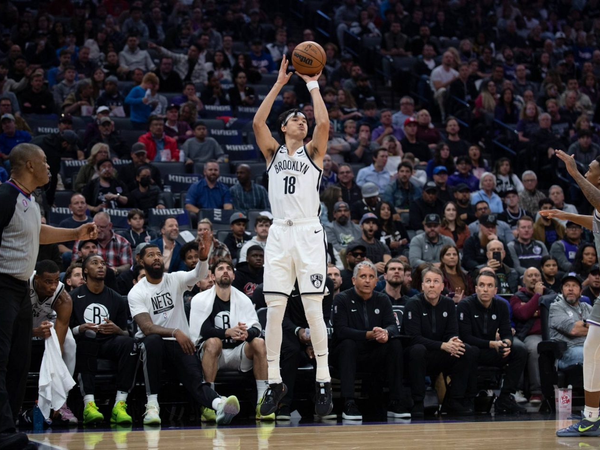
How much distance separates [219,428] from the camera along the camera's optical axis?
275 inches

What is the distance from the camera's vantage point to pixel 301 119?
6.52 meters

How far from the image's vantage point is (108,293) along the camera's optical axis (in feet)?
28.1

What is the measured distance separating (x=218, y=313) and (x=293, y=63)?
308 centimetres

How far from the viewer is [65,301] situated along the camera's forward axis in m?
7.64

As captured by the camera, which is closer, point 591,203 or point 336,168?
point 591,203

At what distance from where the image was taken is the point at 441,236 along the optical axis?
11.2m

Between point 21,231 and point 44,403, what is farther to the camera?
point 44,403

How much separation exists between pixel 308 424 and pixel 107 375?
91.0 inches

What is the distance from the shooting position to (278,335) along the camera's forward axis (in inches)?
255

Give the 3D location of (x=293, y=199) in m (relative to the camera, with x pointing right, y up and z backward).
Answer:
(-0.05, 0.19, -6.34)

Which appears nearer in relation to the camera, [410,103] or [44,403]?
[44,403]

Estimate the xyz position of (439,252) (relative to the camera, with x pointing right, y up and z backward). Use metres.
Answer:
(1.82, -0.36, -10.93)

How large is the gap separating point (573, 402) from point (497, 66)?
889 cm

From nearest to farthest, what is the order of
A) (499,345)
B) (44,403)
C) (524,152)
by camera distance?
(44,403), (499,345), (524,152)

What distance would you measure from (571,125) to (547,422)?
10130 millimetres

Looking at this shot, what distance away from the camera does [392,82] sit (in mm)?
17758

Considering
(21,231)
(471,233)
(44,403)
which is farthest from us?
(471,233)

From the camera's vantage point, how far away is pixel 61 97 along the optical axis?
14271 mm

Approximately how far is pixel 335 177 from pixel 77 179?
3.89 metres

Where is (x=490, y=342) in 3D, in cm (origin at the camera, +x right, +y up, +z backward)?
(203, -125, -893)

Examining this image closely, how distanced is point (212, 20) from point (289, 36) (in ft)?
6.86

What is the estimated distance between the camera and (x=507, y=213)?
42.0ft
